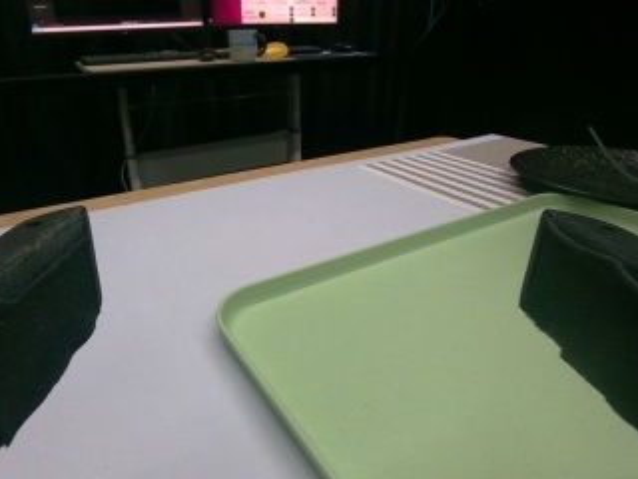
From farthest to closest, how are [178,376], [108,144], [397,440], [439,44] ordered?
1. [108,144]
2. [439,44]
3. [178,376]
4. [397,440]

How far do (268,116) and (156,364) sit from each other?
5.791 ft

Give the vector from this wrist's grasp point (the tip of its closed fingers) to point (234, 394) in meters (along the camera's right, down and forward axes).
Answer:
(-0.044, 0.078, 0.110)

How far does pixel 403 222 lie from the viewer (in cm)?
42.6

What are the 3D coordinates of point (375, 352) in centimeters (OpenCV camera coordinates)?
(3.2, 6.4, 25.1)

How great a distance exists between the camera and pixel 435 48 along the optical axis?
1249 millimetres

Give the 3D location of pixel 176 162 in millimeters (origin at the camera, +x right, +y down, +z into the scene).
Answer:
(-577, -311, 1704)

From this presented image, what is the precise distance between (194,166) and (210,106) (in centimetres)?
26.9

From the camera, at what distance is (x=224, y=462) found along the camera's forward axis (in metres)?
0.186

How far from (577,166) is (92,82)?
1105mm

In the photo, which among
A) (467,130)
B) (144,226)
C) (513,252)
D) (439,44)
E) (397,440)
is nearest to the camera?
(397,440)

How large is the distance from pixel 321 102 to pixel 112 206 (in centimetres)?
155.3

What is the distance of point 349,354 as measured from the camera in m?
0.250

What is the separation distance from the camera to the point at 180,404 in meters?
0.214

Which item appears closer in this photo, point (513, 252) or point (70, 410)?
point (70, 410)

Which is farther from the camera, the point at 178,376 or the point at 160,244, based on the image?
the point at 160,244

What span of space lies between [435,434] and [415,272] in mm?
147

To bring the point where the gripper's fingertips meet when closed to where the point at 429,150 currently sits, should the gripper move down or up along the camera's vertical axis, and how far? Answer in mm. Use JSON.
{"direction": "up", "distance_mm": 134}

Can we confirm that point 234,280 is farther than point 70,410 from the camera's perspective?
Yes

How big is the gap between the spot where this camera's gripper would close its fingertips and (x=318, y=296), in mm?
193

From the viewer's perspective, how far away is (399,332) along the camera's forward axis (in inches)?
10.60

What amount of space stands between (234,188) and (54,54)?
4.423 ft

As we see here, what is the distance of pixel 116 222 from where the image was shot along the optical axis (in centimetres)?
41.6

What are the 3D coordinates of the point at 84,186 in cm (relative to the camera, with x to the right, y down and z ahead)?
(-92.9, -21.0, 163.4)

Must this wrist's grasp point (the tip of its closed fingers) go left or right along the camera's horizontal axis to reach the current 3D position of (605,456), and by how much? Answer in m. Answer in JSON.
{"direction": "right", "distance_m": 0.122}

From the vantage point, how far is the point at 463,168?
0.585 metres

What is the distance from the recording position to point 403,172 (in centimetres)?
56.8
